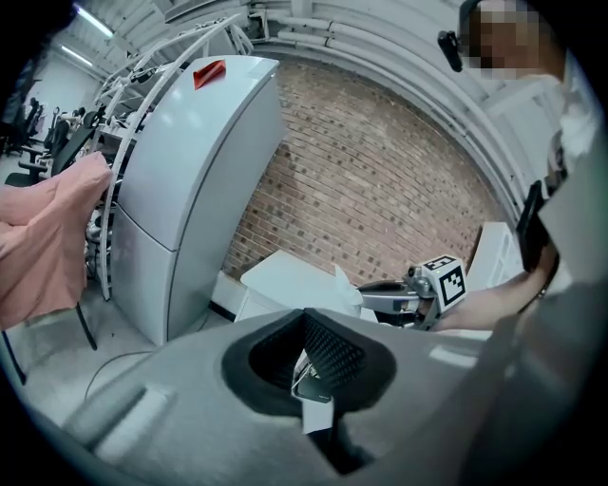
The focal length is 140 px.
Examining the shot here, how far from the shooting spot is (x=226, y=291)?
42.01 inches

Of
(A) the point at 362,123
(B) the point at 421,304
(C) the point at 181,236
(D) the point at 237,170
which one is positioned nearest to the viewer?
(B) the point at 421,304

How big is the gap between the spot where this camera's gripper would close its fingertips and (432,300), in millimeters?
201

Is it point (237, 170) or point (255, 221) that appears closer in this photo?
point (237, 170)

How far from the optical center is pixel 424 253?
105.0 centimetres

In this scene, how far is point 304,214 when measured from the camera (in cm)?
102.9

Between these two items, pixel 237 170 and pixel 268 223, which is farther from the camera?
pixel 268 223

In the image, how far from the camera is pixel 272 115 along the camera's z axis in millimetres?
603

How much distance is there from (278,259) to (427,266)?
722 millimetres

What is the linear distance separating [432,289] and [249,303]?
550 mm

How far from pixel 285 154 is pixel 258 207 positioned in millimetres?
459

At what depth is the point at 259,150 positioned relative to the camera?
2.367ft

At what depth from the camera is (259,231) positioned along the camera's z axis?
3.432ft

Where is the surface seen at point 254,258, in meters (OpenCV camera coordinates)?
(-0.397, 0.139, 1.069)

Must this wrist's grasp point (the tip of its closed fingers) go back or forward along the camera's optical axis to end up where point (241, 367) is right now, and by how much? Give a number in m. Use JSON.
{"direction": "back", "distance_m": 0.069}

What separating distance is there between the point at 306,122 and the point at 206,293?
1559 millimetres

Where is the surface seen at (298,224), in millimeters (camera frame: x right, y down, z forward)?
(-47, -120, 1036)

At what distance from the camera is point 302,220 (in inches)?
40.69

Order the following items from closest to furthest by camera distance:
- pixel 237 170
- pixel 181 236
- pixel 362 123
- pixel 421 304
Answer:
pixel 421 304 → pixel 181 236 → pixel 237 170 → pixel 362 123

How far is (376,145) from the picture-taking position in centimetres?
97.1

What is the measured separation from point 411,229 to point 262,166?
1253mm

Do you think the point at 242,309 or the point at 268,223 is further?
the point at 268,223

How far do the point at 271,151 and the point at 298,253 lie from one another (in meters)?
0.755

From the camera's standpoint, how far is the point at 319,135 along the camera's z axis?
0.971 metres

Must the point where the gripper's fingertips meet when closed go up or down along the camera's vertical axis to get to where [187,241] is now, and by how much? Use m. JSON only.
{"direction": "up", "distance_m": 0.050}

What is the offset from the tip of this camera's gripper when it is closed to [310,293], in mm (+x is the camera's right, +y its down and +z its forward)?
(14, 179, 491)

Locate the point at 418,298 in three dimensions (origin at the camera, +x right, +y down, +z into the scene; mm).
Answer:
(177, 91, 180)
